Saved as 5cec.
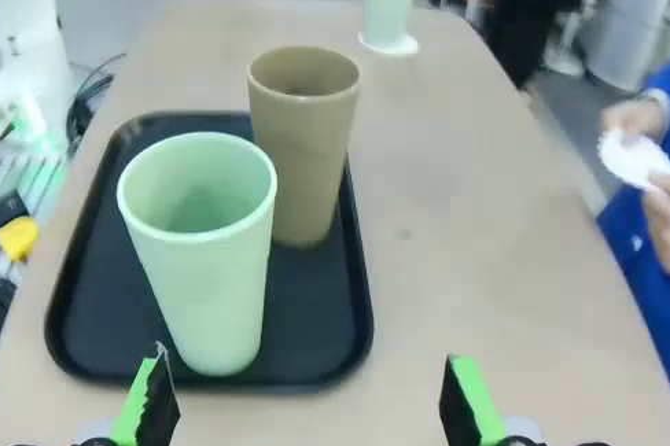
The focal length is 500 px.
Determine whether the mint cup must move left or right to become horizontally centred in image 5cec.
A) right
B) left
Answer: A)
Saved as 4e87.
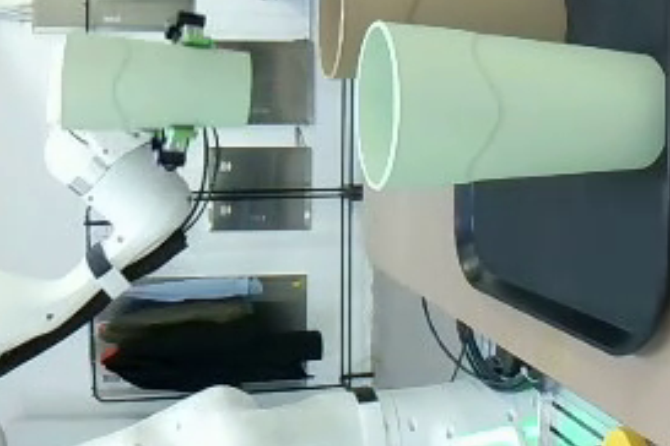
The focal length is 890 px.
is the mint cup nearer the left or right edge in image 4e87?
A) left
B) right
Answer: B)
